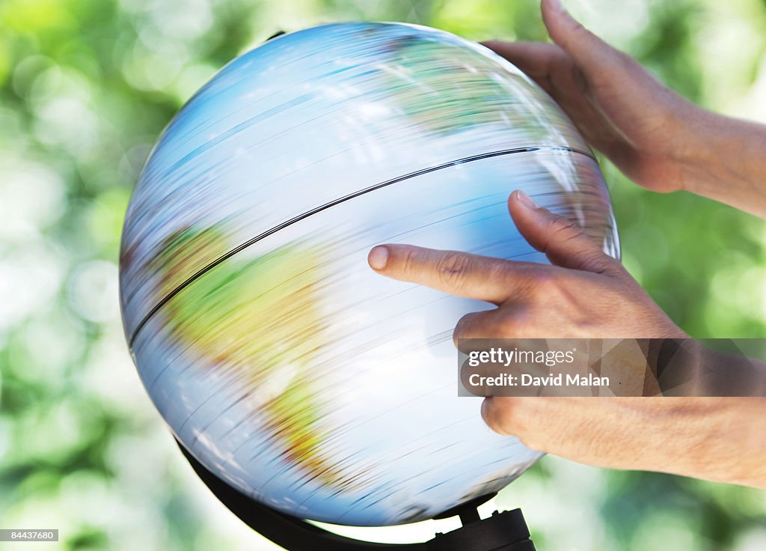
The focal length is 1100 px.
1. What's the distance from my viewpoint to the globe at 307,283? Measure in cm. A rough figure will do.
62 cm
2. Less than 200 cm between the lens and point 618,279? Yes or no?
yes
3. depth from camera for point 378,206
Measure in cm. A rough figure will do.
63 cm
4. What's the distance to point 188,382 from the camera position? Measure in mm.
665 mm
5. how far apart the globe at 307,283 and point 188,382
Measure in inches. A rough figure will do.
4 in
